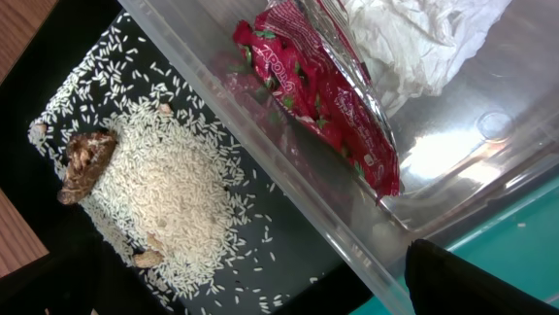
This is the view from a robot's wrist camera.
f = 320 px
<question>How far laterally do the gripper fingers have to travel to be aligned with the white napkin seen at x=425, y=10 (centimetres)? A rough figure will do. Leave out the unit. Count right as positive.</question>
<answer>9</answer>
<question>How far forward must the end effector still travel before its fingertips draw level with the white napkin seen at x=425, y=10 (centimetres)? A rough figure will do. Leave out the unit.</question>
<answer>10</answer>
<question>Euclidean distance, fingertips → the black tray seen at x=86, y=9 (centimetres)? A rough figure will do. Leave out the unit.</question>
<answer>22</answer>
